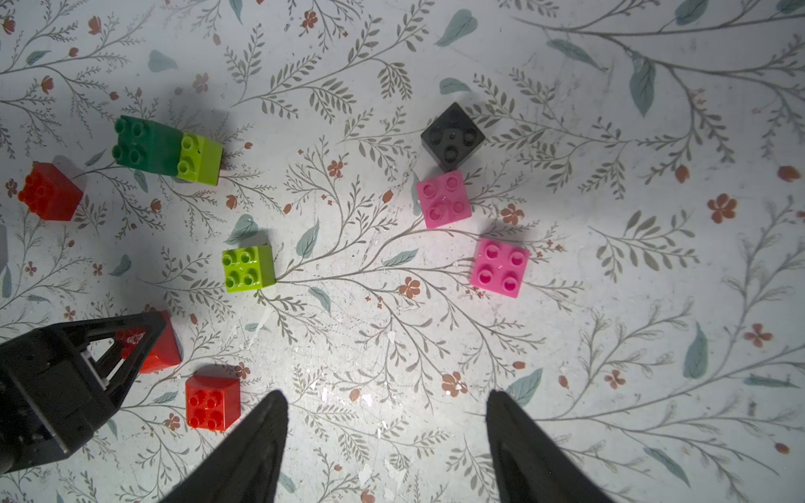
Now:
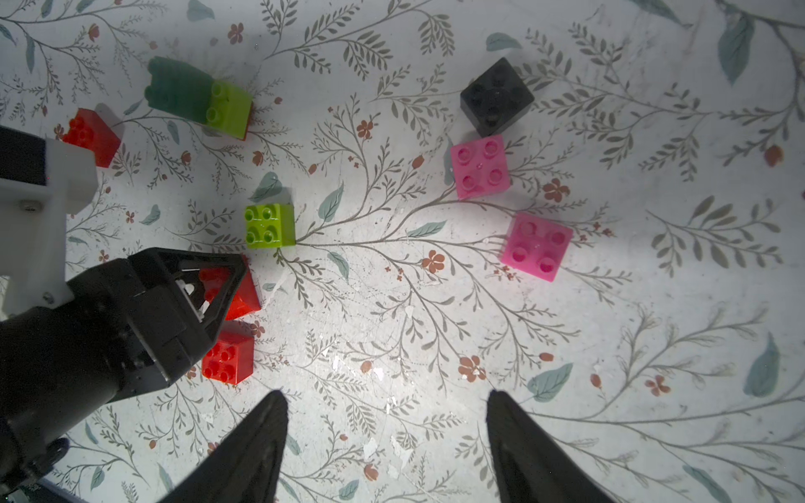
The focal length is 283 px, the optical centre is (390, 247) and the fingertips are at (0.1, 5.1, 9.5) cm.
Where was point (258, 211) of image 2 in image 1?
[236, 255]
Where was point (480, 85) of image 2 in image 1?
[437, 127]
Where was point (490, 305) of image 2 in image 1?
[465, 323]
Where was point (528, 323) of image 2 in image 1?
[500, 336]
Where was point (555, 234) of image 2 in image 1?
[514, 255]
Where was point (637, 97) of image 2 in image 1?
[570, 129]
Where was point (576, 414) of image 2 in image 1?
[550, 414]
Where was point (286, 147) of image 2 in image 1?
[259, 190]
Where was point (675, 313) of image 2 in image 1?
[622, 313]
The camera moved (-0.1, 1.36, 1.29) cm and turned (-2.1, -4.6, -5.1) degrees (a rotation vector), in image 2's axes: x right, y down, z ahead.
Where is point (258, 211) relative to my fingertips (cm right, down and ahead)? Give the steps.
Same point in image 1: (236, 255)
Lens distortion: small, but non-square pixels can throw off triangulation
Depth by eye ~ 21.8 cm
Right of the camera ~ -10.1 cm
Down from the camera ~ -2.6 cm
Offset = (right, down, depth) - fingertips = (-10.1, -2.6, 21.8) - (0.1, 5.1, 9.5) = (-10.2, -7.7, 12.3) cm
Between the fingers? no
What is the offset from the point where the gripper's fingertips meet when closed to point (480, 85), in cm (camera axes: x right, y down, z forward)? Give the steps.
Same point in image 1: (437, 127)
Lens distortion: small
Corrected for the turn = (437, 127) rotated by (2.1, 4.6, 5.1) degrees = (473, 118)
Shift in y = 118 - 85 = 33 px
Pixels from centre = 118 - 247 = -129 px
Depth = (focal length * move down - pixels from centre * move ahead) / shift = (283 * 1.36 - (-129) * 1.29) / 33 = (384.88 - (-166.41)) / 33 = 551.29 / 33 = 16.7 cm
Right of the camera ~ 5.4 cm
Down from the camera ~ -8.9 cm
Offset = (right, down, depth) - fingertips = (5.4, -8.9, 16.7) - (0.1, 5.1, 9.5) = (5.3, -14.0, 7.2) cm
Between the fingers? no
